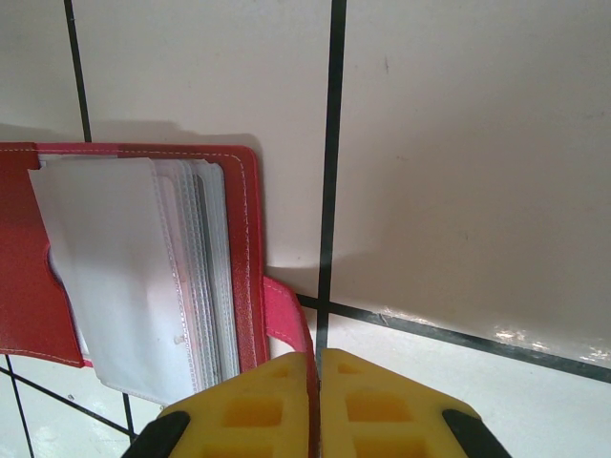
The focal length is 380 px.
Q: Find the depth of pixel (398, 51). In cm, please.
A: 9
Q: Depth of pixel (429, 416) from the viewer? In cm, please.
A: 6
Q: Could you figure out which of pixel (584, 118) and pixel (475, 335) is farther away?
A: pixel (475, 335)
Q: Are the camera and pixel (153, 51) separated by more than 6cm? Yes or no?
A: Yes
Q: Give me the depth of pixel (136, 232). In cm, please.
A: 12
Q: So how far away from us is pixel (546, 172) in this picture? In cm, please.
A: 8
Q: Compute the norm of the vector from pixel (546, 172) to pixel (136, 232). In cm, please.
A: 11
